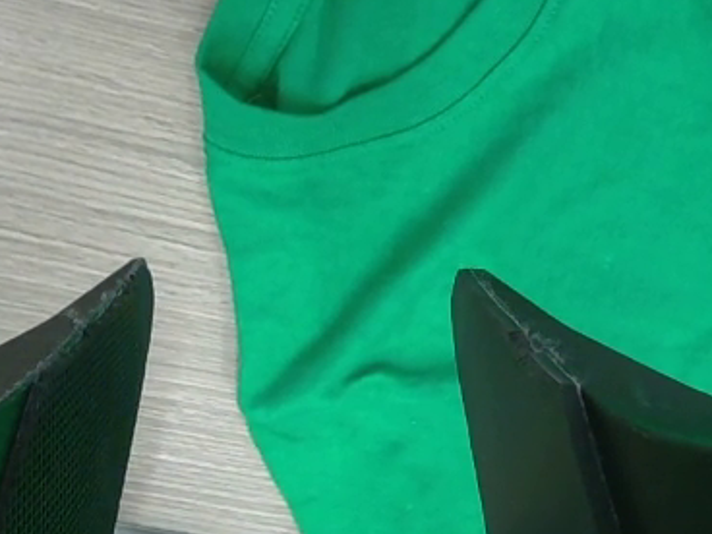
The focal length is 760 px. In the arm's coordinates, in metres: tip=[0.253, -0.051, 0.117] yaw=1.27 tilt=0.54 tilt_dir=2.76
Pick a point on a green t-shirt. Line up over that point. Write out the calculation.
Green t-shirt: at (633, 107)
Going straight down, the gripper lands at: (296, 142)
Offset right in the image: about 0.111 m
Offset up in the image: about 0.010 m
Image right, in the arm's axes = (cos(yaw), sin(yaw)) = (cos(1.27), sin(1.27)) = (0.296, 0.955)
Image up, in the arm's axes = (-sin(yaw), cos(yaw)) = (-0.955, 0.296)
Move = offset right * image right + offset up * image up = 0.111 * (0.296, 0.955) + 0.010 * (-0.955, 0.296) = (0.023, 0.109) m
Goal = tip + move = (0.253, -0.051) + (0.023, 0.109) = (0.276, 0.058) m
Distance to move = sqrt(0.023^2 + 0.109^2) = 0.111 m
Already lined up (within 0.02 m)? 0.111 >= 0.02, so no
